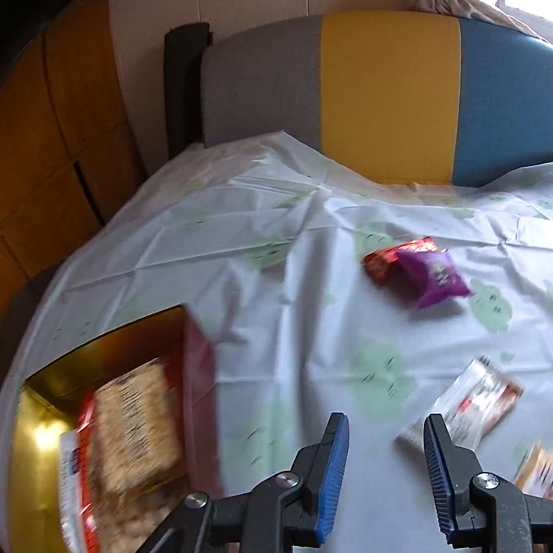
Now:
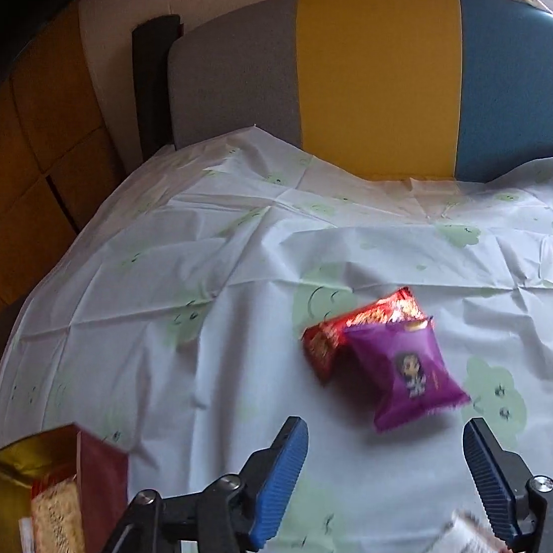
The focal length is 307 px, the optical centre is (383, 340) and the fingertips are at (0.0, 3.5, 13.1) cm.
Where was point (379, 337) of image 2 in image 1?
[418, 254]
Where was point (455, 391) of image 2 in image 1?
[465, 287]
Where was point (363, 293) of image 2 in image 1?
[399, 239]
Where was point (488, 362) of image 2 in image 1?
[483, 281]
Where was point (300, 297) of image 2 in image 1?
[359, 239]
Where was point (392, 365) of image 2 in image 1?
[427, 267]
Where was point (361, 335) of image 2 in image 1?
[406, 253]
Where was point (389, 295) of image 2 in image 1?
[418, 239]
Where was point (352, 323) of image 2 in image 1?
[398, 250]
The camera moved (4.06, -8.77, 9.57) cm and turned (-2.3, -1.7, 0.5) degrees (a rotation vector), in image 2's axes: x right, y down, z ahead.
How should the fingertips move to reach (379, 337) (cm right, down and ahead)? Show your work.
In image 1: (418, 254)
Lens distortion: small
Corrected for the turn = (418, 254) rotated by (2.3, 1.7, -0.5) degrees = (427, 240)
Parallax in y = 240 - 337 = -97 px
Pixels from centre = 240 - 340 = -100 px
Depth = (focal length · move down - pixels from centre · move ahead) / parallax = (307 · (-8.77) - (-100) · 9.57) / (-97) = (-2692.39 - (-957)) / (-97) = -1735.39 / (-97) = 17.9 cm
Right of the camera = (x - centre x) · depth / focal length = (379 - 383) · 17.9 / 307 = -0.2 cm
Down from the camera = (y - centre y) · depth / focal length = (337 - 340) · 17.9 / 307 = -0.2 cm
From the fingertips = (right, down, depth) - fingertips = (-0.2, -0.2, 17.9) - (0.0, 3.5, 13.1) = (-0.2, -3.7, 4.8) cm
Between the fingers? no
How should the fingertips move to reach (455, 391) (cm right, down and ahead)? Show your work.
In image 1: (465, 287)
Lens distortion: small
Corrected for the turn = (465, 287) rotated by (2.3, 1.7, -0.5) degrees = (475, 273)
Parallax in y = 273 - 391 = -118 px
Pixels from centre = 273 - 340 = -67 px
Depth = (focal length · move down - pixels from centre · move ahead) / parallax = (307 · (-8.77) - (-67) · 9.57) / (-118) = (-2692.39 - (-641.19)) / (-118) = -2051.2 / (-118) = 17.4 cm
Right of the camera ≈ 4.2 cm
Down from the camera ≈ 3.0 cm
From the fingertips = (right, down, depth) - fingertips = (4.2, 3.0, 17.4) - (0.0, 3.5, 13.1) = (4.2, -0.5, 4.3) cm
Between the fingers? no
